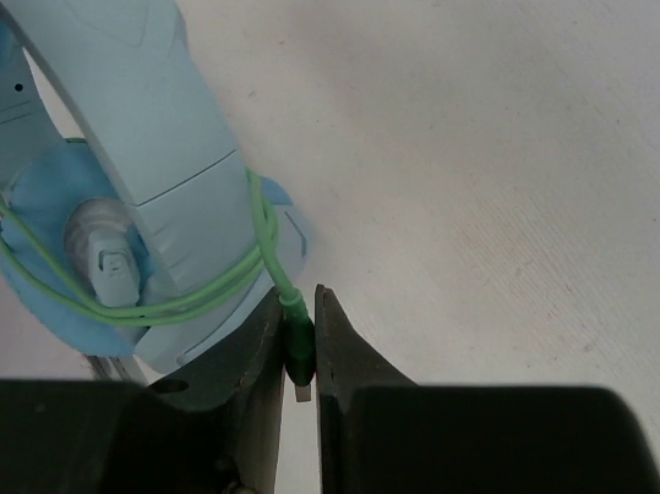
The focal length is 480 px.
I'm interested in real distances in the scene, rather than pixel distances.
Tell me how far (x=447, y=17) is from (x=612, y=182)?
0.523 feet

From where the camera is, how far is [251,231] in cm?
18.0

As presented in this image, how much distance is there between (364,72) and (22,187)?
0.766 ft

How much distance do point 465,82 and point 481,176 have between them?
67mm

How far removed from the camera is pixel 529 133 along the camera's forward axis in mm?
323

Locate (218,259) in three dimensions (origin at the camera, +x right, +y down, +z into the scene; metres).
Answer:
(-0.041, 0.005, 0.174)

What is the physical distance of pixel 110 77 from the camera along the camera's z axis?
0.443 ft

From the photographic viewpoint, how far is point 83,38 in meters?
0.133

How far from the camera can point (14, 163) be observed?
0.249 meters

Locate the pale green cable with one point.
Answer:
[195,297]

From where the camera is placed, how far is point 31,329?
40.9 cm

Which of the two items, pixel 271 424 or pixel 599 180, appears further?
pixel 599 180

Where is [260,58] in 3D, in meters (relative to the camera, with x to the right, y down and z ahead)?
(-0.054, -0.146, 0.368)

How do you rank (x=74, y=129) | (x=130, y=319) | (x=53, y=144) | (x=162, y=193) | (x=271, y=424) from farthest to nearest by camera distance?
(x=74, y=129) > (x=53, y=144) > (x=130, y=319) > (x=162, y=193) > (x=271, y=424)

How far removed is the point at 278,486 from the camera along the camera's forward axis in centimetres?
35.7

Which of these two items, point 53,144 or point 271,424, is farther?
point 53,144

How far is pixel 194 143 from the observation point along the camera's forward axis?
152mm

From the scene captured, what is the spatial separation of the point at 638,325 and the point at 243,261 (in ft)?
0.872
